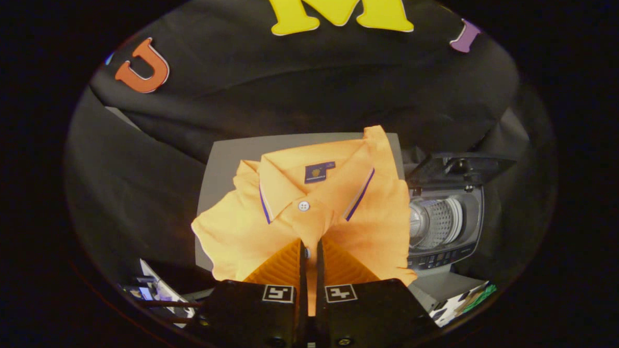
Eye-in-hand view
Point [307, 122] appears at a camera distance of 72.0 centimetres.
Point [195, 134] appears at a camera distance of 75.7 centimetres.
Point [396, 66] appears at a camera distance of 35.8 centimetres.
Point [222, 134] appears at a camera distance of 79.7 centimetres.
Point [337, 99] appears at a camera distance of 56.6 centimetres.
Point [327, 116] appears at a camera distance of 67.4 centimetres.
